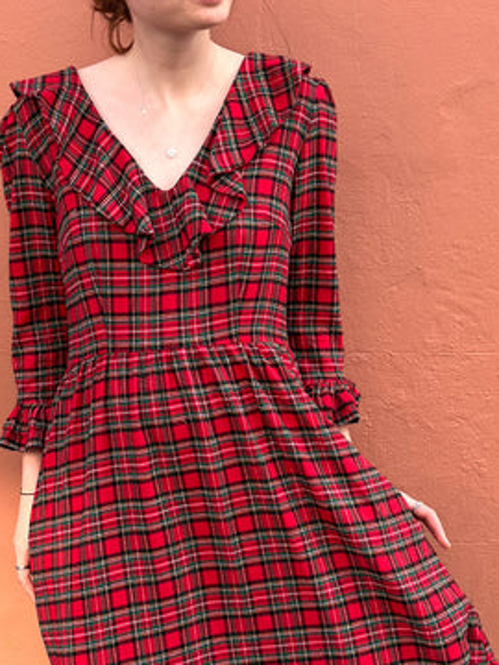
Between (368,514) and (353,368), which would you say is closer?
(368,514)

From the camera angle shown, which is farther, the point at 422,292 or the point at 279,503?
the point at 422,292

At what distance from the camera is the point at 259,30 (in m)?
2.03

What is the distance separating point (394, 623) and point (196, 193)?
776 mm

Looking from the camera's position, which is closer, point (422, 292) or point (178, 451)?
point (178, 451)

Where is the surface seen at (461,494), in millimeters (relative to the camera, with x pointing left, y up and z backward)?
(-451, -347, -2212)

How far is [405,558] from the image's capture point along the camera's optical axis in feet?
5.52

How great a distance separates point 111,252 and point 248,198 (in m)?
0.24

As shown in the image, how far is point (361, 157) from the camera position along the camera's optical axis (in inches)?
82.1

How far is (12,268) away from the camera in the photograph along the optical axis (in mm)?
1780

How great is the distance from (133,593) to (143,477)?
0.62 feet

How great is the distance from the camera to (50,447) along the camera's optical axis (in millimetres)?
1727

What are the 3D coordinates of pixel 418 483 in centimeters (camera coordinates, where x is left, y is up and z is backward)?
(-36, -32, -220)

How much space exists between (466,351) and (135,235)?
828mm

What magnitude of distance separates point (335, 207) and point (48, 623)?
0.99m

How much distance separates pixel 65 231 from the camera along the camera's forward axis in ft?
5.60

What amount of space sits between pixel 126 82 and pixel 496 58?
2.52 feet

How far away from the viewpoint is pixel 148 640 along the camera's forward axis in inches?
64.6

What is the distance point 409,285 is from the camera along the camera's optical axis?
213cm

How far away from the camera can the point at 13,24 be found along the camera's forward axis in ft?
6.50

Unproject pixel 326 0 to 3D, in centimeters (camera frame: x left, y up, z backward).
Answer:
(-15, 64, -203)
